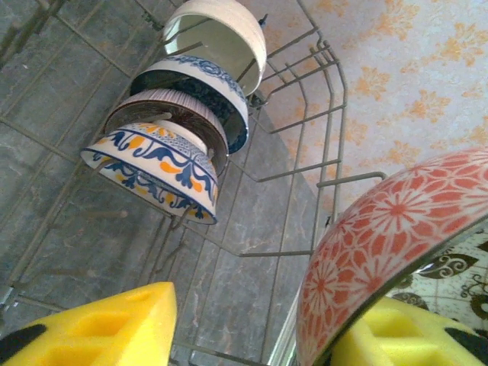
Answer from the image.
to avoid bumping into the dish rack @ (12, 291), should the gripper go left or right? right
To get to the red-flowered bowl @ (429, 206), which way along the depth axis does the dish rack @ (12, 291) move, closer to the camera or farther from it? closer
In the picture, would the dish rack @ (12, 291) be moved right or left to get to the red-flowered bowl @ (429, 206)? right
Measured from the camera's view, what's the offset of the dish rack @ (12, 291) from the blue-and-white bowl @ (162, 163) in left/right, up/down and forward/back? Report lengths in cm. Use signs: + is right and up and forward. (-11.6, -9.4, +1.7)
